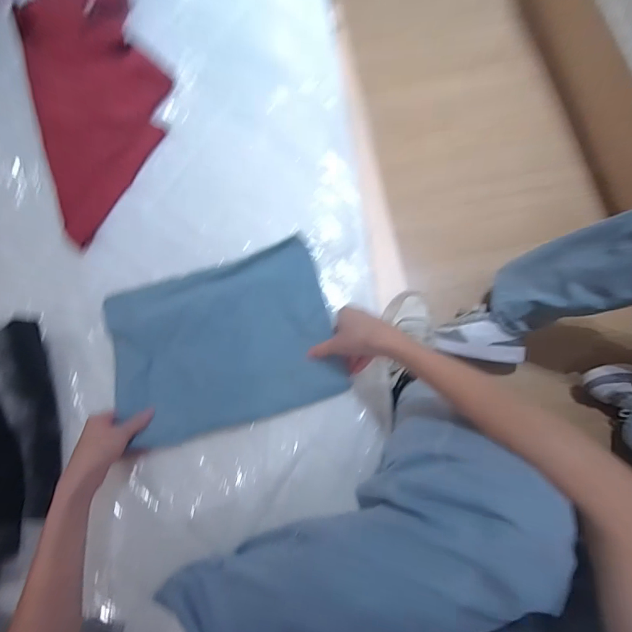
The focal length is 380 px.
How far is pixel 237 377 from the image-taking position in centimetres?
52.3

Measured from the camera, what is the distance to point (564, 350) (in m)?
1.068

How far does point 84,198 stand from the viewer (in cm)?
60.1

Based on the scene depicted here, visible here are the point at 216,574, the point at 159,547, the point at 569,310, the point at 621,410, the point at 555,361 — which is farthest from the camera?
the point at 555,361

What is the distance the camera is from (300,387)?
522 mm

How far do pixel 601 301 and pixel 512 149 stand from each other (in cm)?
66.3

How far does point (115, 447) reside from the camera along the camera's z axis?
1.439ft

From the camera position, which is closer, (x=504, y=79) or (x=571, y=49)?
(x=571, y=49)

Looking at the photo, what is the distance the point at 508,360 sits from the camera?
0.952 metres

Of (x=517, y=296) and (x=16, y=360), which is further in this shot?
(x=517, y=296)

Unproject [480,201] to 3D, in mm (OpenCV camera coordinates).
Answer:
(525, -355, 1321)

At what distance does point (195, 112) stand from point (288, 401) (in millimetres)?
501

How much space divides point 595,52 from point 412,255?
2.163 feet

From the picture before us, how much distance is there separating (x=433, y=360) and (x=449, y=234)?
42.87 inches

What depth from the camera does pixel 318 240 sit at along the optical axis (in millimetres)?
586

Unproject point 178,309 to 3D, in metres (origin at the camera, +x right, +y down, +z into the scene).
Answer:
(-0.204, -0.006, 0.547)

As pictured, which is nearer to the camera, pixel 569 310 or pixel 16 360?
pixel 16 360

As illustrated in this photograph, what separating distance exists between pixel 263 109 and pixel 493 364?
31.97 inches

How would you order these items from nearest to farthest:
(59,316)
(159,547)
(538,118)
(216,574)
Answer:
(216,574) → (159,547) → (59,316) → (538,118)

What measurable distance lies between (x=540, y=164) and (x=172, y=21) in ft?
3.409

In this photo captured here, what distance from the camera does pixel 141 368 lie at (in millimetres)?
518

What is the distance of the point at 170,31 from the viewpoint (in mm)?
696

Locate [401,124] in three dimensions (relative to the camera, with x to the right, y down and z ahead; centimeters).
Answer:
(26.5, -60.5, 132.6)
